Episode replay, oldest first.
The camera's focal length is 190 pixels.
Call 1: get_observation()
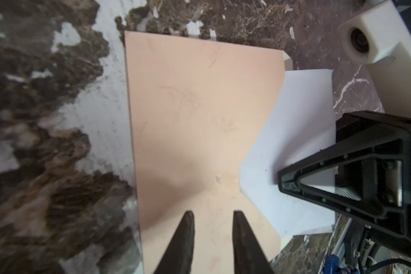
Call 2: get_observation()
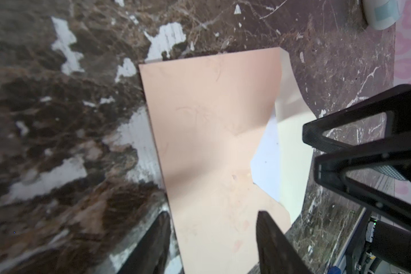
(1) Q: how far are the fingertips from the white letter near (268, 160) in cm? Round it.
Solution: About 9cm straight-line.
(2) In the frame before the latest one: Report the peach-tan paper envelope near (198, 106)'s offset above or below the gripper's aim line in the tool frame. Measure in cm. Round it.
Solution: Looks like 4cm up.
